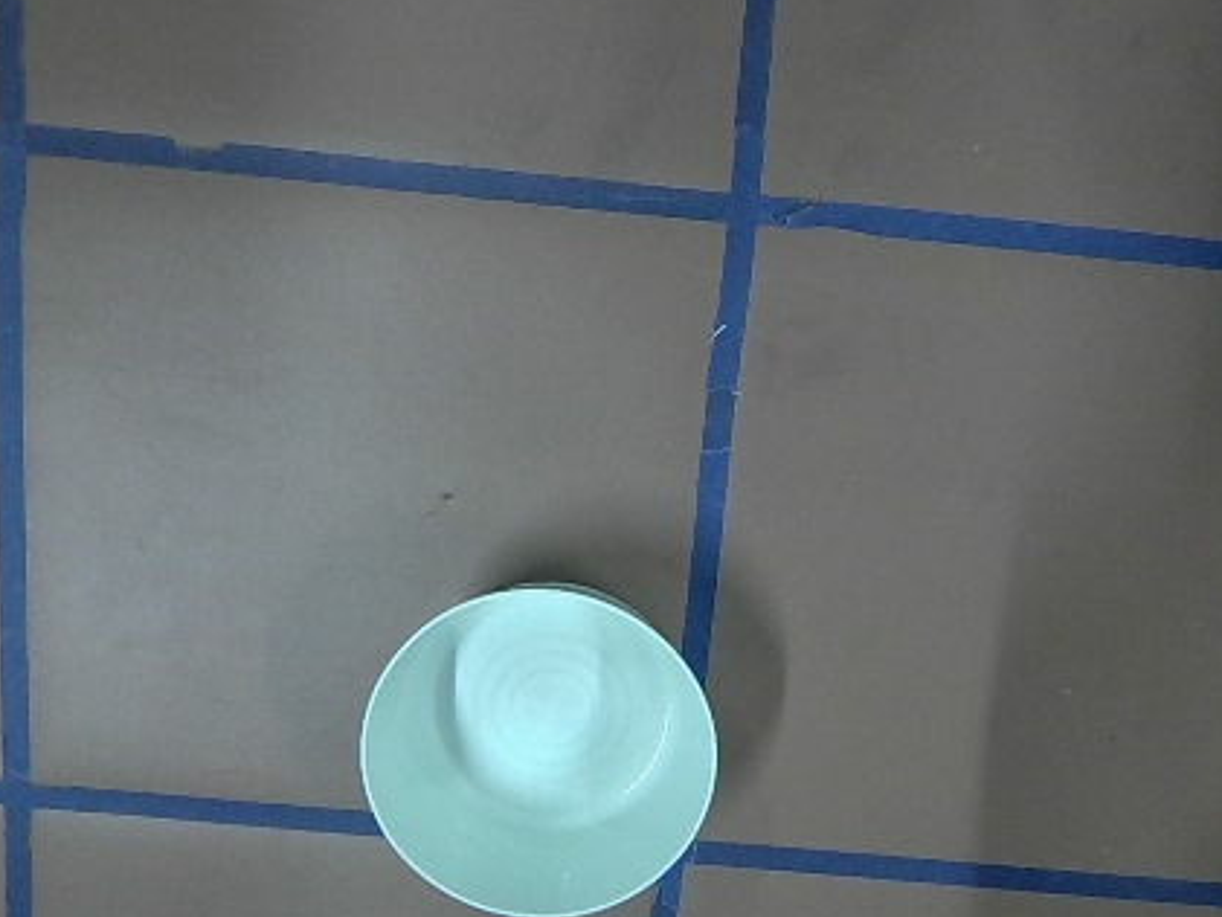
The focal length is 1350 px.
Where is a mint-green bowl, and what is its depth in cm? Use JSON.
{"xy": [535, 750], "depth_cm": 49.9}
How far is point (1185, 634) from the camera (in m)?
0.494
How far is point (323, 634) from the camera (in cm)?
49.0
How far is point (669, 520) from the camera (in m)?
0.481
